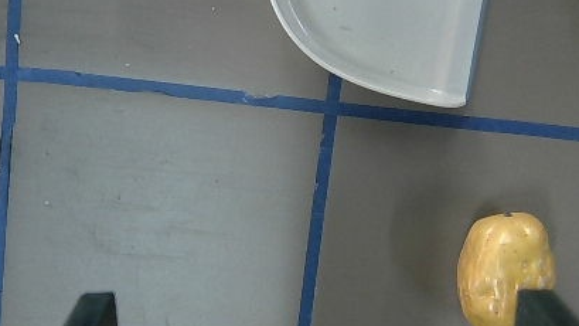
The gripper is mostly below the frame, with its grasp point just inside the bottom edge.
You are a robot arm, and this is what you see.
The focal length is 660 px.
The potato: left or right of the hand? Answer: right
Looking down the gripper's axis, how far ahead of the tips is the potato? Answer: 27 centimetres
